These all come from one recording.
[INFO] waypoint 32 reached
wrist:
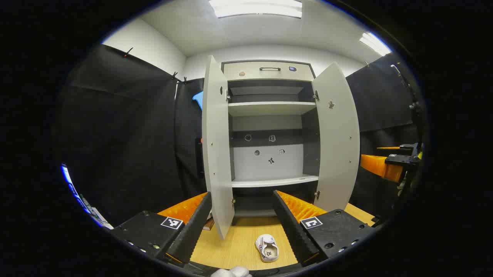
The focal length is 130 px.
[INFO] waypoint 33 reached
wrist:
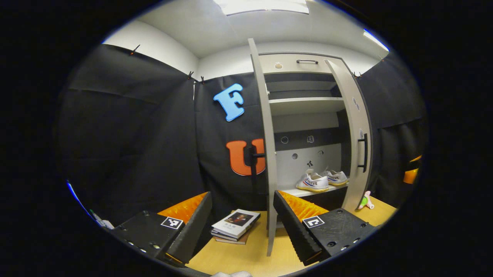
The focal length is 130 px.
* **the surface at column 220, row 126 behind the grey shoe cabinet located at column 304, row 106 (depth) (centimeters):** 51.3
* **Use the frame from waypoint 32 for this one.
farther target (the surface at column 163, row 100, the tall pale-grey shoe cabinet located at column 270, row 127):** surface at column 163, row 100
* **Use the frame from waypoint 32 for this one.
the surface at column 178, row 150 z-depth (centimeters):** 99.1
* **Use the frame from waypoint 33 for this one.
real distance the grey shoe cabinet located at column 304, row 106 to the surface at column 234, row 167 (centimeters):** 75.3
